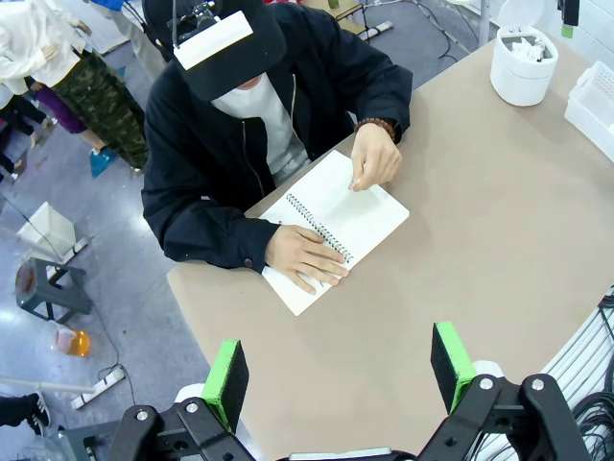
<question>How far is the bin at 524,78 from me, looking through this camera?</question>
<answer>About 56.3 cm.</answer>
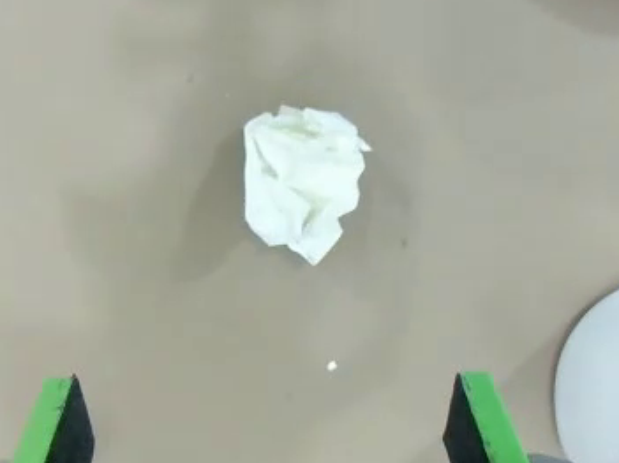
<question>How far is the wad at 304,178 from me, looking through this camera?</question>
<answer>About 27.2 cm.</answer>
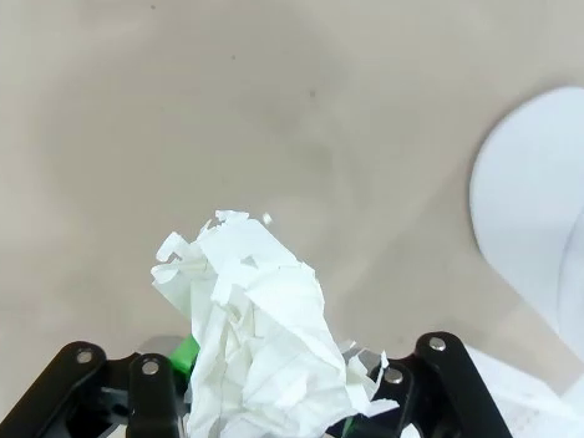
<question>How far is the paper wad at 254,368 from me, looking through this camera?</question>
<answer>About 10.4 cm.</answer>
